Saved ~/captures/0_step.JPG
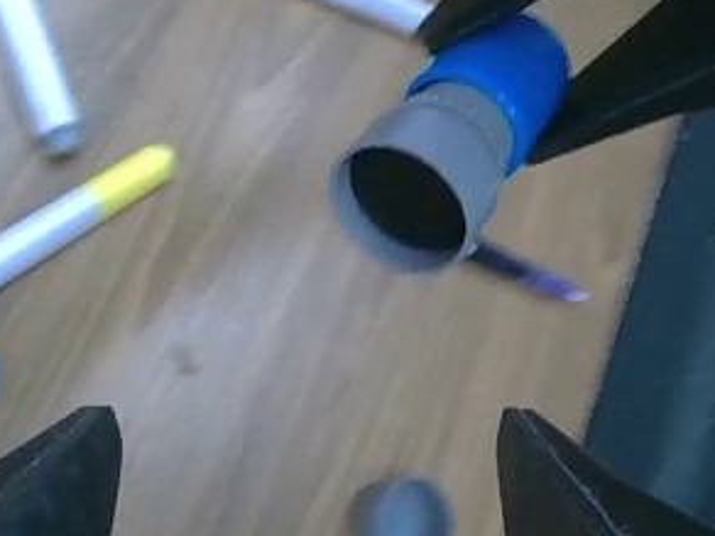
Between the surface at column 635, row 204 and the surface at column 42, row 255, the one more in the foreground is the surface at column 42, row 255.
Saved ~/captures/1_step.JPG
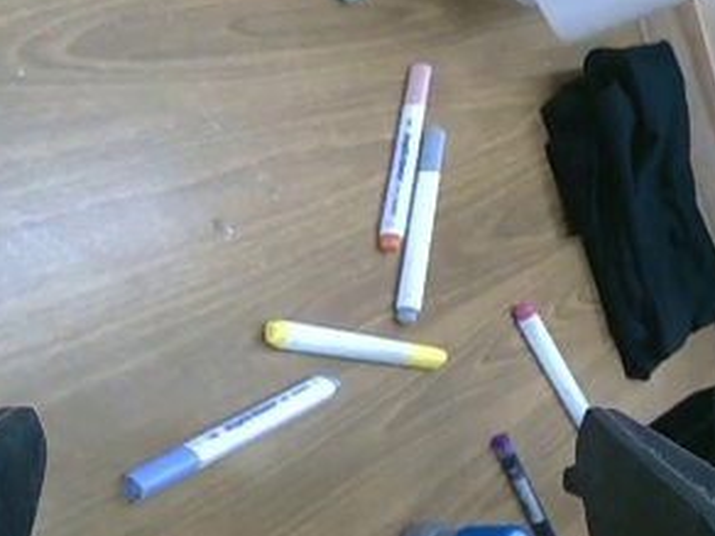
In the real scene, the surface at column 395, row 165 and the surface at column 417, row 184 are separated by 2 cm, point to point.
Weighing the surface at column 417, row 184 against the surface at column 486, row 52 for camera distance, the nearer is the surface at column 417, row 184.
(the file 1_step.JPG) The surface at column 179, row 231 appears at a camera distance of 42 cm.
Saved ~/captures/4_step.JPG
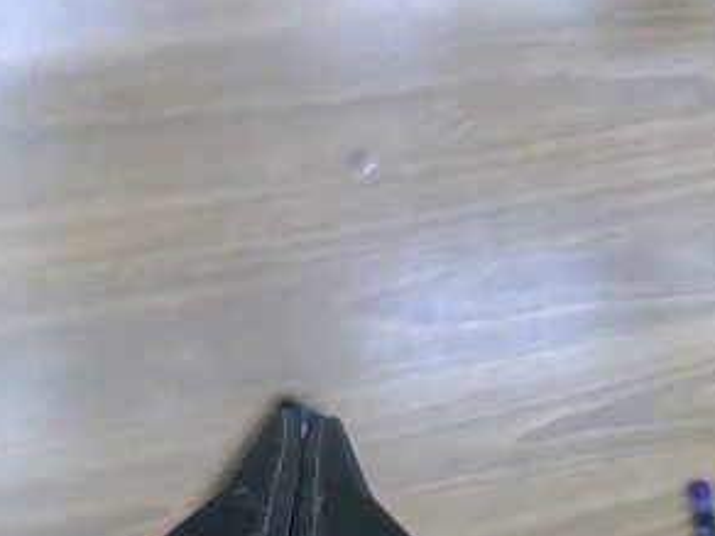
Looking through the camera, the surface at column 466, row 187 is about 38 cm away.
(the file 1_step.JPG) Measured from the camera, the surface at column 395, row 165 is 54 cm away.
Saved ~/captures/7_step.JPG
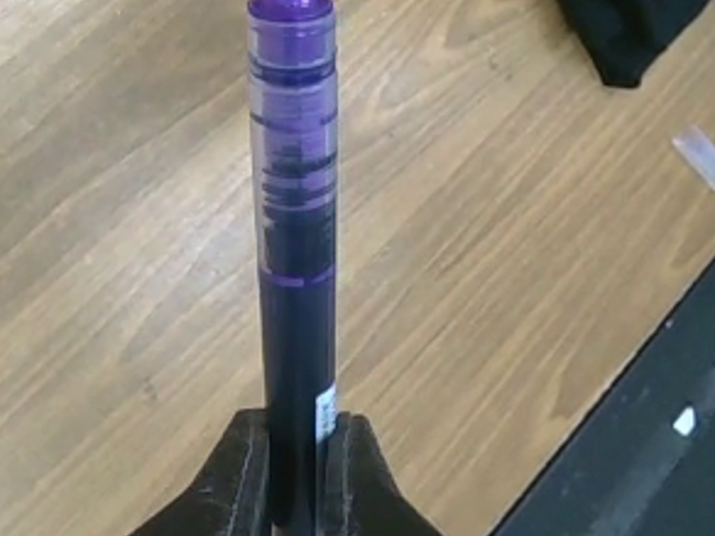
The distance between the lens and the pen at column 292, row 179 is 11 cm.
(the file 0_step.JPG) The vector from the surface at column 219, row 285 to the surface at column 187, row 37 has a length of 9 cm.
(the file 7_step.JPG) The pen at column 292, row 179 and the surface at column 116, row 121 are 24 cm apart.
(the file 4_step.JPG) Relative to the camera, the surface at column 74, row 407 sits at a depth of 35 cm.
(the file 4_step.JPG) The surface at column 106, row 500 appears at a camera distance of 36 cm.
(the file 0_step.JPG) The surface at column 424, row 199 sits 18 cm from the camera.
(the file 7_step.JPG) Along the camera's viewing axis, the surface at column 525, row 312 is 44 cm out.
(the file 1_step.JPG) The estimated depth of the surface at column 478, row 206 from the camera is 60 cm.
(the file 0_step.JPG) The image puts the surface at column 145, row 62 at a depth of 32 cm.
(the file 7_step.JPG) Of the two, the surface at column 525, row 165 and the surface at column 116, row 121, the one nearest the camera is the surface at column 116, row 121.
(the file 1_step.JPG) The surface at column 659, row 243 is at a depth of 70 cm.
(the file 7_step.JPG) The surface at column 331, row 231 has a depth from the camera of 12 cm.
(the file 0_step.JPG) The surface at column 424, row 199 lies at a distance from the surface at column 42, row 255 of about 15 cm.
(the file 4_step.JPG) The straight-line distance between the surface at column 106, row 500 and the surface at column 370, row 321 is 12 cm.
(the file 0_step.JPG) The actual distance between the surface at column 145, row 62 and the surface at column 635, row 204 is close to 23 cm.
